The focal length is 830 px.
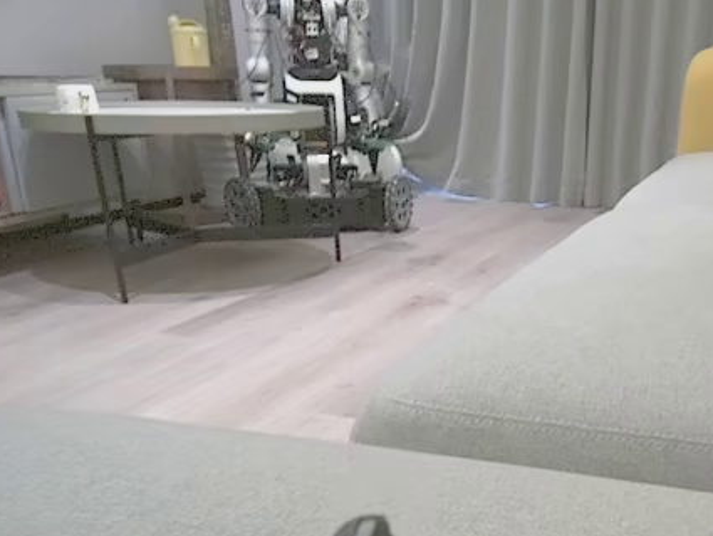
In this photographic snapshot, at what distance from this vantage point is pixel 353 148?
3.338m

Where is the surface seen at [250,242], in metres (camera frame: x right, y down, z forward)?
(-0.356, -0.073, 3.163)

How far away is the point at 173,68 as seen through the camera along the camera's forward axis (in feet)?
10.762

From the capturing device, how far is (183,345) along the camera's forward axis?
200.4cm

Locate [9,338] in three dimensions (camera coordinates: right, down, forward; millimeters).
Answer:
(-783, 177, 2124)

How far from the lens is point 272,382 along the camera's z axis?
174.6 cm

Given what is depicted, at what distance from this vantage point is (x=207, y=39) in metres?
3.616

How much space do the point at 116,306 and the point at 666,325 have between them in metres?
1.836

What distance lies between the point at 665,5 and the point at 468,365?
3.337 meters

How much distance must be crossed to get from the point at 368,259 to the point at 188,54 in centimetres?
110.7

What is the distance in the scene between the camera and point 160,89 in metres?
3.275

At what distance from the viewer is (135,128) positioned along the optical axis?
7.743ft

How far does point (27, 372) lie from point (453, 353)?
135.0cm

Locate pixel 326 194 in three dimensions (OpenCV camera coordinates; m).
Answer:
(-0.096, -0.254, 3.247)

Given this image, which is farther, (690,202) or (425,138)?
(425,138)

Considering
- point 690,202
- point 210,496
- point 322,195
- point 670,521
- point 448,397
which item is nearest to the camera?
point 670,521

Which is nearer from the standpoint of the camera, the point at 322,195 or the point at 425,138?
the point at 322,195

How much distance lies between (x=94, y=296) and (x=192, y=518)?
2.130m

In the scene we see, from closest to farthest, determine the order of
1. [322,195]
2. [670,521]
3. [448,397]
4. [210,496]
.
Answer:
[670,521], [210,496], [448,397], [322,195]

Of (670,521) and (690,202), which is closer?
(670,521)

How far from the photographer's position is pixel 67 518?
1.484ft

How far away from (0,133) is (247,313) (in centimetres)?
95.4

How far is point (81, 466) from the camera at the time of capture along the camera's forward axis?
1.726 feet
